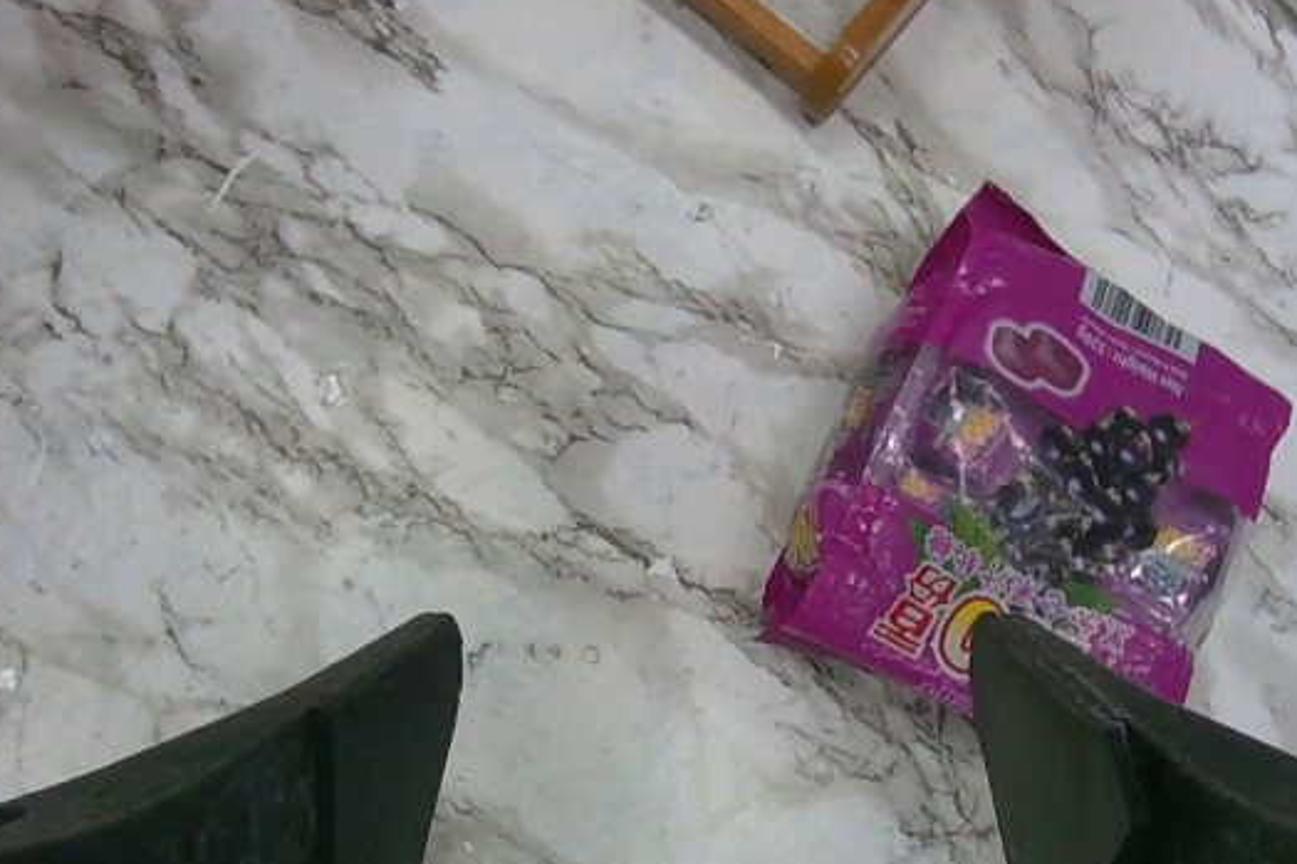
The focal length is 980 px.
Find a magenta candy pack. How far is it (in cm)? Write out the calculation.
Position in the image: (1048, 456)
Endpoints: (849, 401), (1233, 552)
Span in the image = sqrt((1233 - 849)**2 + (552 - 401)**2) = 413 px
Real span ~ 13.4 cm
Depth = focal length * real span / span in the image = 980 * 13.4 / 413 = 31.8 cm
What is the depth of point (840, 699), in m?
0.336
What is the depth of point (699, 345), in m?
0.350
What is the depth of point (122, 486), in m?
0.296
